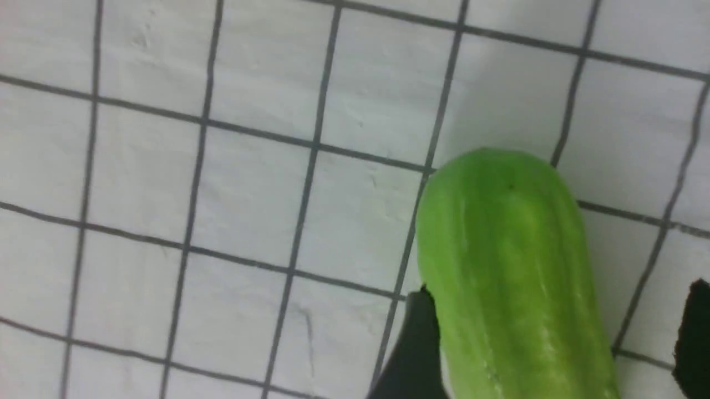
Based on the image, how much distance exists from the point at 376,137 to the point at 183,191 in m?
0.07

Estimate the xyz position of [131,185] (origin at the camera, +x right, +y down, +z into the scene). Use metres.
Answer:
(-0.085, -0.008, 0.182)

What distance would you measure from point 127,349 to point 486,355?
0.14 m

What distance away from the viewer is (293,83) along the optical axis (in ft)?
0.58

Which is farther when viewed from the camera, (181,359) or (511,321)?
(181,359)

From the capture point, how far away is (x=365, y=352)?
190mm

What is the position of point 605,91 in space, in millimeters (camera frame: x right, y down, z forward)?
(81, -40, 172)

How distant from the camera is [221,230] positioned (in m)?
0.18

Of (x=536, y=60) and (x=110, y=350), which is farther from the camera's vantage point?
(x=110, y=350)

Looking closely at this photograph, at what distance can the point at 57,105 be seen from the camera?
178mm

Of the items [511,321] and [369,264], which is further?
[369,264]

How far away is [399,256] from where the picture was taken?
184 mm

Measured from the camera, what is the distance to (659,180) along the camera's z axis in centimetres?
17.5

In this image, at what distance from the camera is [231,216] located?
184 millimetres

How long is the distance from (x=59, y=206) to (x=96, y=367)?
6.4 centimetres

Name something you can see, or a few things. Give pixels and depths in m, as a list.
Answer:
- gourd [511, 265]: 0.142 m

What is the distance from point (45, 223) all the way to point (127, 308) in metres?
0.04

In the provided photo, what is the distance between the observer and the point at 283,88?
6.95 inches
